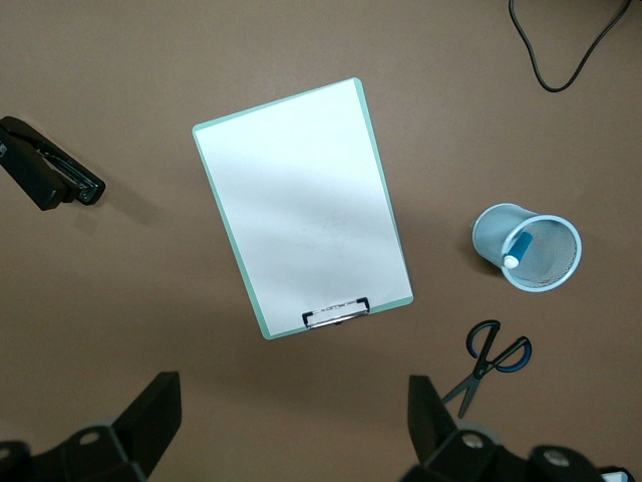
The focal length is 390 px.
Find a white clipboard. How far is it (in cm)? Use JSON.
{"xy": [293, 163], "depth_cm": 50.3}
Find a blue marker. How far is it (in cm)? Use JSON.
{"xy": [512, 260], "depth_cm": 41.6}
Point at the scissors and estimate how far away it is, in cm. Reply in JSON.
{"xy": [468, 384], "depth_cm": 57.6}
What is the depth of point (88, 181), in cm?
50.1
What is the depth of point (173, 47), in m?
0.473
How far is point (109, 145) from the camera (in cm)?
50.2
